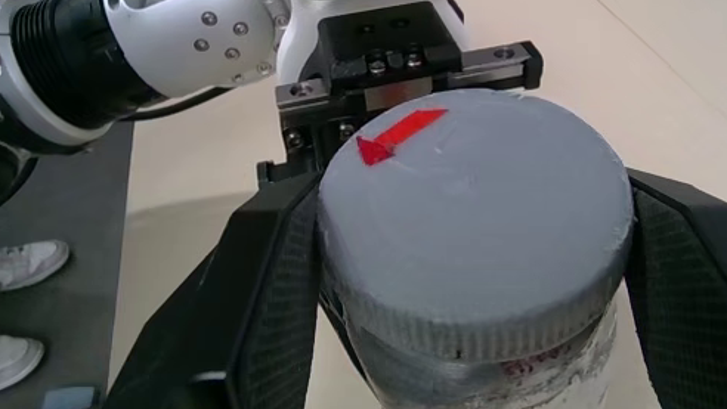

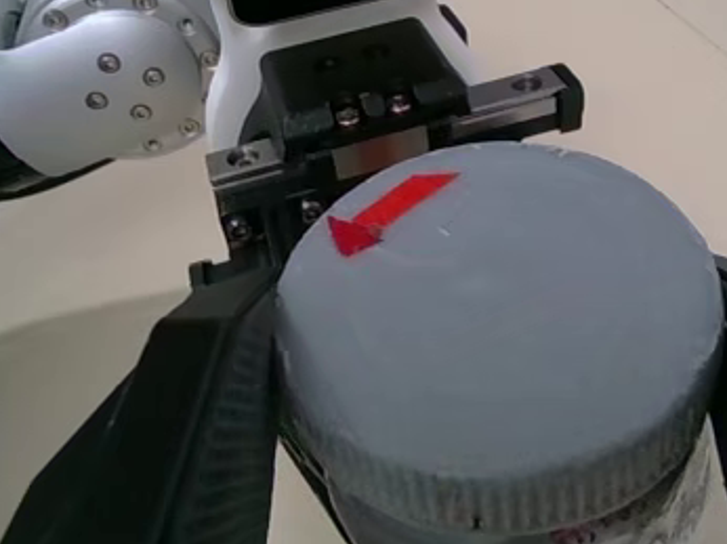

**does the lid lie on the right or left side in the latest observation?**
Right

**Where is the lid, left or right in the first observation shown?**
Right

